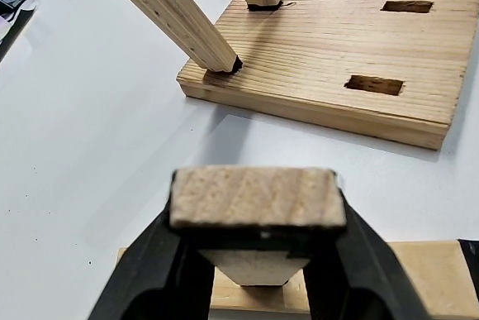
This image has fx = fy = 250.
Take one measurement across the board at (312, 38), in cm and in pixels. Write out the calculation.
Real size ≈ 22.6 cm
Edges: (219, 19), (464, 71)
Apparent size = √((464 − 219)² + (71 − 19)²) = 250 px
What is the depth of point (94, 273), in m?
0.196
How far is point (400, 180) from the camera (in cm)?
16.5
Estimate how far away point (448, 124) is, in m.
0.152
